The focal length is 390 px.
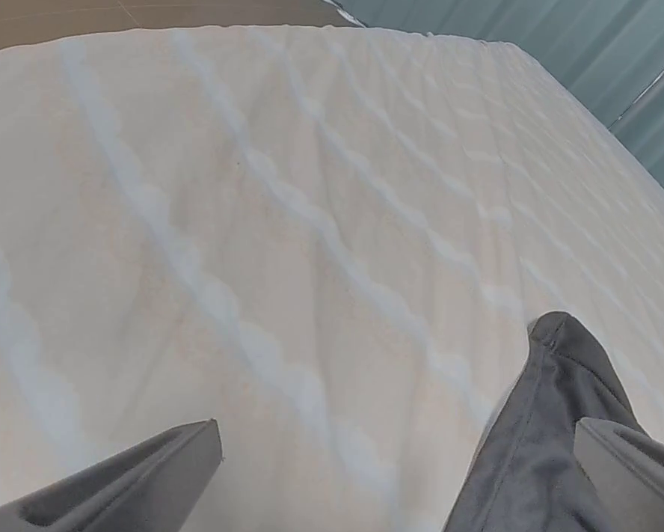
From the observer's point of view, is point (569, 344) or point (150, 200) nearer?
point (150, 200)

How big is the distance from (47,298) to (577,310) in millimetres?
351

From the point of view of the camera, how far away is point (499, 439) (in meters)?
0.180

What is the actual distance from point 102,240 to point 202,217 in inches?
1.93

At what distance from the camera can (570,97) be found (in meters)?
0.885

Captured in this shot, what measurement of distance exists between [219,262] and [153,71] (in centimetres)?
13.6

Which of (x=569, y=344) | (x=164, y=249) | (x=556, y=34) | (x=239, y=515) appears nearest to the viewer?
(x=239, y=515)

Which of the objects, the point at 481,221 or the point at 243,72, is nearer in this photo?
the point at 243,72

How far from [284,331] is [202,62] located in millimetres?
191

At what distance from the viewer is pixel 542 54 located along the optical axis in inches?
46.16

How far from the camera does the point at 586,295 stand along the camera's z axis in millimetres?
306

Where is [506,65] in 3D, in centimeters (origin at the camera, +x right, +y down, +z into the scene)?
(36.5, -43.0, 71.0)

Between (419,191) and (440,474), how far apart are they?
0.201 meters

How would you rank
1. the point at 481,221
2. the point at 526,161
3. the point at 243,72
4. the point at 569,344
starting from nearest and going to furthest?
the point at 569,344 < the point at 243,72 < the point at 481,221 < the point at 526,161

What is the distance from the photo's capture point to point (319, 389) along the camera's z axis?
16.5 centimetres

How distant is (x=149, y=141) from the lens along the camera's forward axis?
19.6cm

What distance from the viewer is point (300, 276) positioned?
0.645ft

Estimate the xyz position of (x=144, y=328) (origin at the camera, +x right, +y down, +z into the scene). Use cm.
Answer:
(-7.5, 2.5, 14.9)

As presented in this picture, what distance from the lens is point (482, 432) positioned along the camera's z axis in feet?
0.605

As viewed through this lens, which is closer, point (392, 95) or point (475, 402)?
point (475, 402)

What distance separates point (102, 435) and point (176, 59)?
221 mm

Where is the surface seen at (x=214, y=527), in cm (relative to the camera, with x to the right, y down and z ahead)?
(-4.2, 8.8, 11.7)

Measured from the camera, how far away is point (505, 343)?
0.227m
